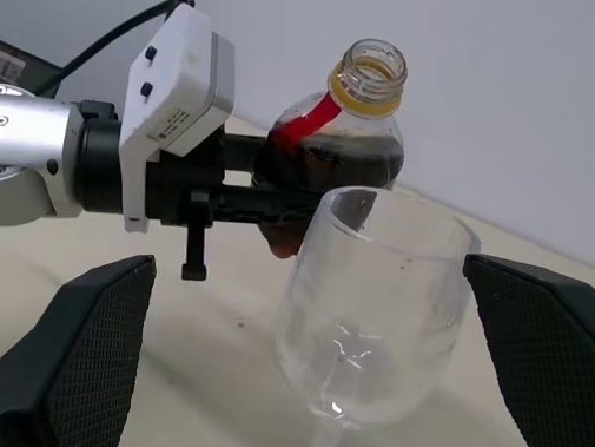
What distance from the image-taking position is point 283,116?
8.57 inches

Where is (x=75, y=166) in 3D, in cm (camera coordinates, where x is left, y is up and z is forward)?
(10.3, 2.6, 20.8)

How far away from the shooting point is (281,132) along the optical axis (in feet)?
0.70

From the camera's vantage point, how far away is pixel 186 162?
212 millimetres

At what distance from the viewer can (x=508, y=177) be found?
0.63 metres

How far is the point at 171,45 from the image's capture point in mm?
172

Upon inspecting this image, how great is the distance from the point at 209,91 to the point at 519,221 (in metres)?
0.57

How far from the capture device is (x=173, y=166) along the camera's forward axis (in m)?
0.21

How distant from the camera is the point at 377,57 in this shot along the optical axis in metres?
0.19

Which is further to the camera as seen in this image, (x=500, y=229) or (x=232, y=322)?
(x=500, y=229)

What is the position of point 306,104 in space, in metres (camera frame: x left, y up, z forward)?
(-0.004, 0.053, 0.209)

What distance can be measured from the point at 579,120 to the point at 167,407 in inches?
21.51

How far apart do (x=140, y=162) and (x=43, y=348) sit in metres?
0.14

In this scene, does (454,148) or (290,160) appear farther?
(454,148)

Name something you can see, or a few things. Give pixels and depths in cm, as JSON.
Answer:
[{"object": "bottle", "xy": [345, 143], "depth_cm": 20.7}]

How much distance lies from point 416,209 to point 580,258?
515 millimetres

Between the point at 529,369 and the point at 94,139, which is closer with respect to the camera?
the point at 529,369

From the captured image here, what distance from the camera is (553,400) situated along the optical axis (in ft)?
0.25
